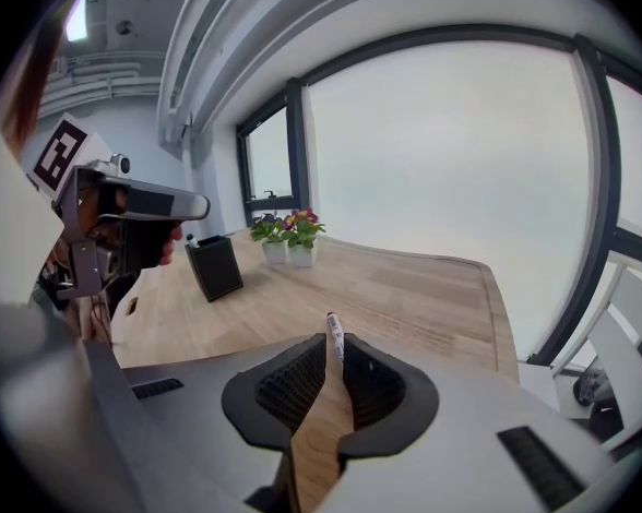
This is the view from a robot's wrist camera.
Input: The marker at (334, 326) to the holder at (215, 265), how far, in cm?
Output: About 26.5 cm.
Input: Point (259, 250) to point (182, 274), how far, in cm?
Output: About 28.0 cm.
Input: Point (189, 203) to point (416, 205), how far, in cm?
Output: About 83.8 cm.
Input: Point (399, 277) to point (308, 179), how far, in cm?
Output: About 98.3 cm.
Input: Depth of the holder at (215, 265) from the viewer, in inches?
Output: Its depth is about 12.2 in.
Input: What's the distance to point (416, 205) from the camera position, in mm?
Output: Maybe 699 mm.
